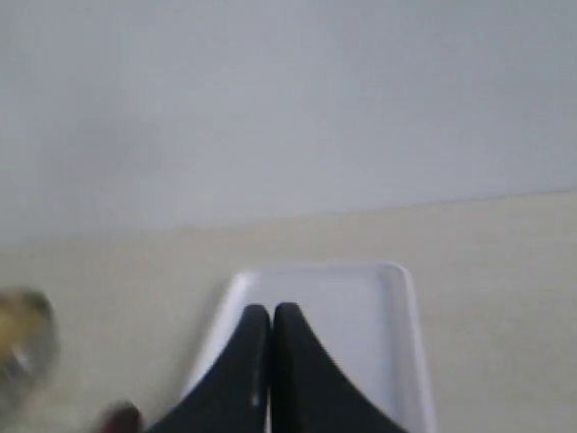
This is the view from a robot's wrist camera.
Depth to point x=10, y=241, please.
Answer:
The range from the camera to point x=10, y=241 is 0.755 m.
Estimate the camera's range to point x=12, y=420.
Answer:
Seen from the camera, point x=12, y=420 lies at a depth of 0.442 m.
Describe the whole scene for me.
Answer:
A blurry wrist-camera view looks across a beige surface with a plain pale grey wall behind it. A shallow white tray sits near the middle, with dark gripper fingers in front of it. At the left edge there's a blurred yellowish and grey object, and a small dark reddish thing is low in the frame.
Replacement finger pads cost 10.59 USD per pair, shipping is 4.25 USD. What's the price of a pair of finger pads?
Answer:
A pair of finger pads costs 10.59 USD.
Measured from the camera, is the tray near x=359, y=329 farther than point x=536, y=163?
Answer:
No
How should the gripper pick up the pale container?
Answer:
Pinch it by the rim, keeping it level.
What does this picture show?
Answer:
A blurry view of dark gripper fingers in front of a shallow white tray on a beige surface, with a couple of blurred items to the left.
